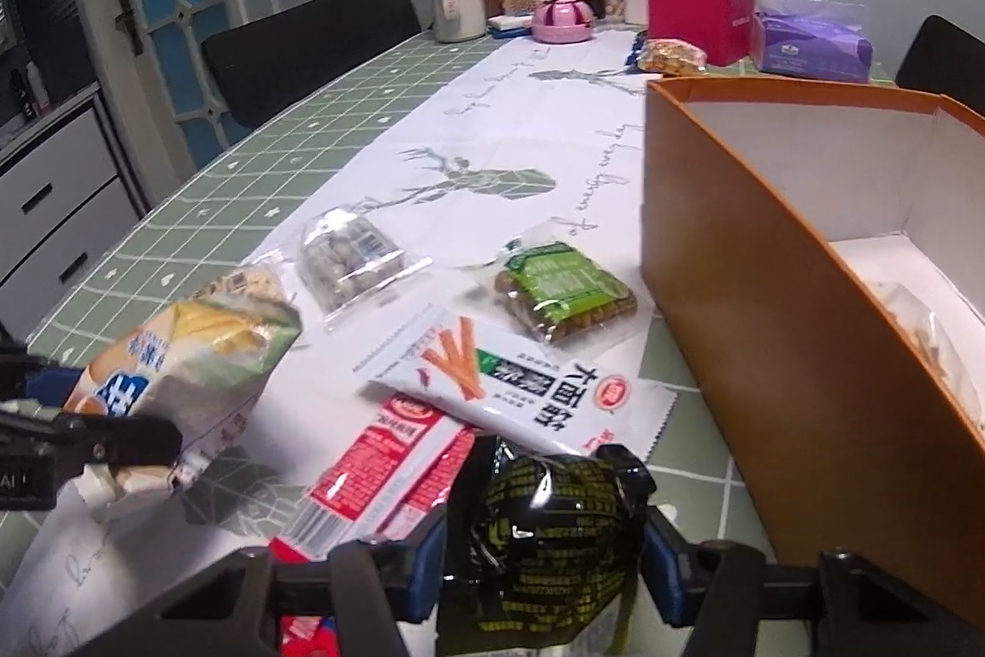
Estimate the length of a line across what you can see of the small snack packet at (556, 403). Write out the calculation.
True size ≈ 13.7 cm
Opposite edges: (384, 343), (656, 438)
Size in the image = √((656 − 384)² + (438 − 343)²) = 288 px
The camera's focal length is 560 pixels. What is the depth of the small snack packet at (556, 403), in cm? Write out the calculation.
Distance = focal length × true size ÷ size in the image = 560 × 13.7 ÷ 288 = 26.6 cm
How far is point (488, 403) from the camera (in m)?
0.24
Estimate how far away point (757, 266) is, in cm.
17.5
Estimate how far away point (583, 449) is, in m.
0.23
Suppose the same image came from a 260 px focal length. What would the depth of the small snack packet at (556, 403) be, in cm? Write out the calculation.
Distance = focal length × true size ÷ size in the image = 260 × 13.7 ÷ 288 = 12.4 cm
